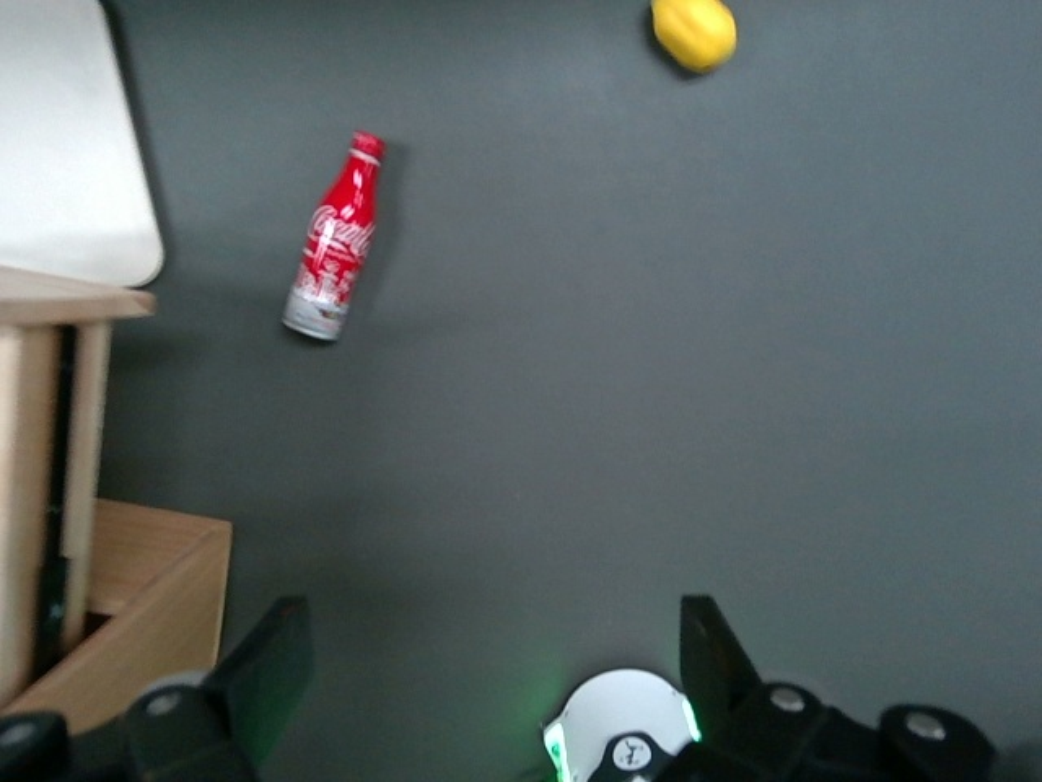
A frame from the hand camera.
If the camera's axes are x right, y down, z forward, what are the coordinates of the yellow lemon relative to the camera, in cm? (15.0, -32.3, 55.8)
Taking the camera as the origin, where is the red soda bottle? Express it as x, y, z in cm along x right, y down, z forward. (-17.2, -15.3, 58.0)
